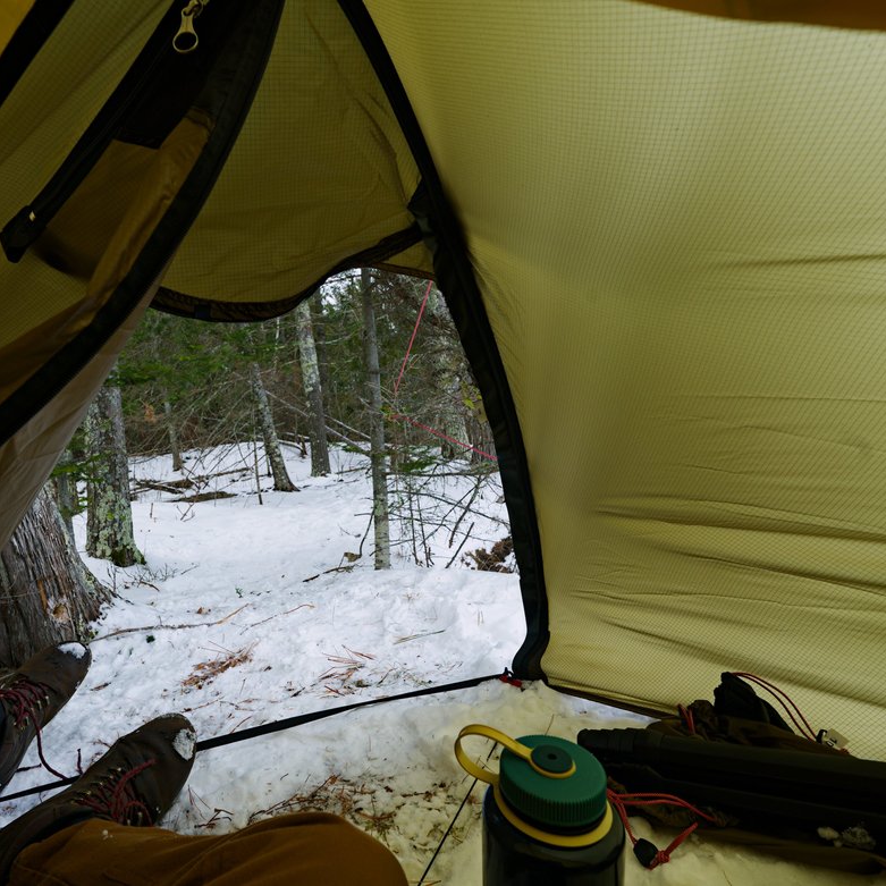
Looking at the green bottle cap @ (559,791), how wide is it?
~7.4 cm.

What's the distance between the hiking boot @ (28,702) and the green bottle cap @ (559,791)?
~71.4 cm.

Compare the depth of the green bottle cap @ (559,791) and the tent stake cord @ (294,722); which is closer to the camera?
The green bottle cap.

